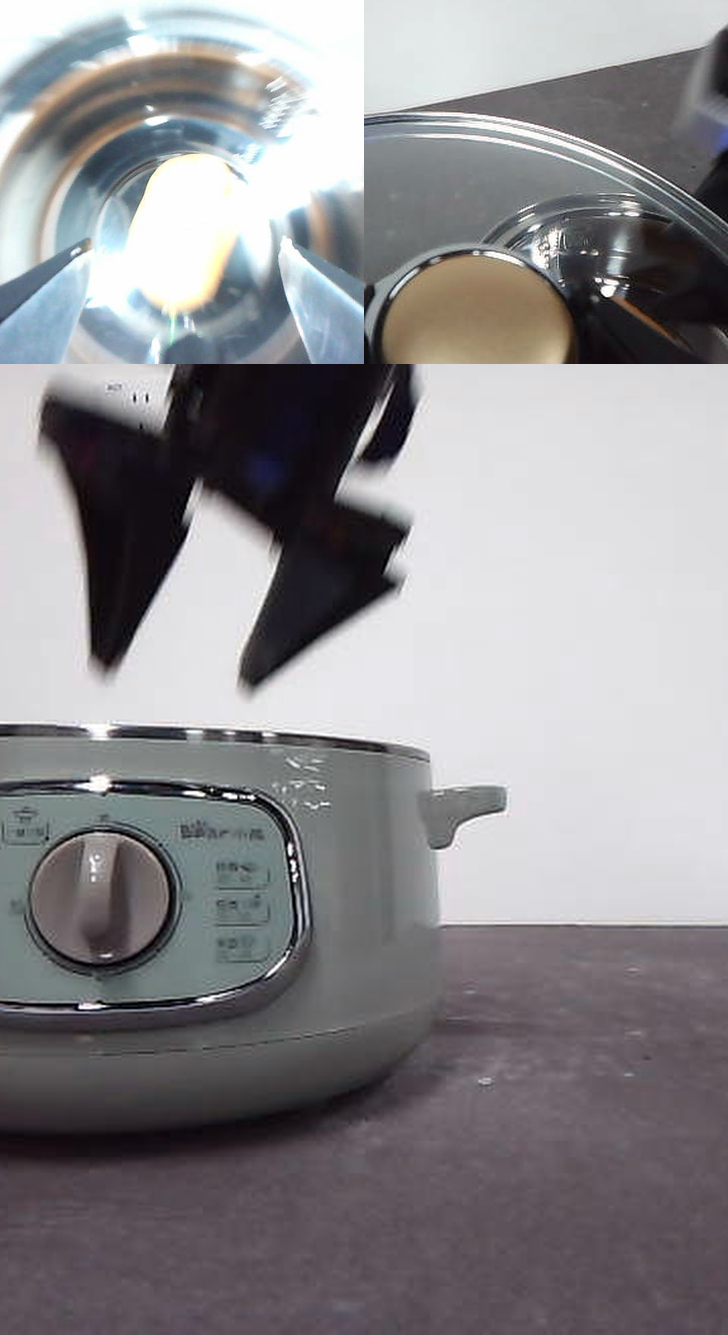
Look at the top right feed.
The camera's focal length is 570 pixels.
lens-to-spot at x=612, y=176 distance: 217mm.
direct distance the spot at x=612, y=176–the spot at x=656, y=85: 737mm.
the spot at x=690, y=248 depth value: 215mm.
